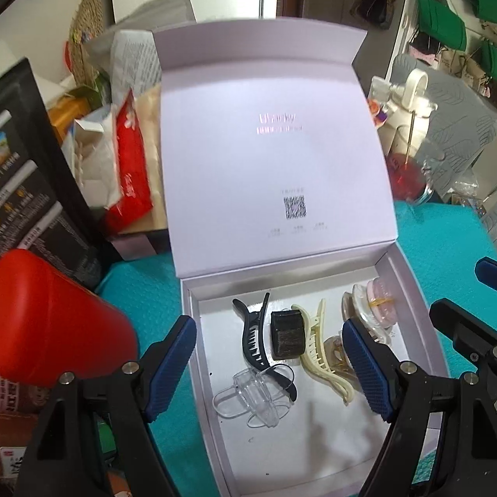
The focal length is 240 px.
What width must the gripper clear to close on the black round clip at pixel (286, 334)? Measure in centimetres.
I'd estimate 3.0 centimetres.
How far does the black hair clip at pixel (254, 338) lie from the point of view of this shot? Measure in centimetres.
I'd say 20.8 centimetres.
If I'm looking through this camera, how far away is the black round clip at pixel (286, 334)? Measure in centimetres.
19.6 centimetres or so.
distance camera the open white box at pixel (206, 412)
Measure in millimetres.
160 millimetres.
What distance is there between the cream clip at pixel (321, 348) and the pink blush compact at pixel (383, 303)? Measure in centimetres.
Estimated: 7.8 centimetres.
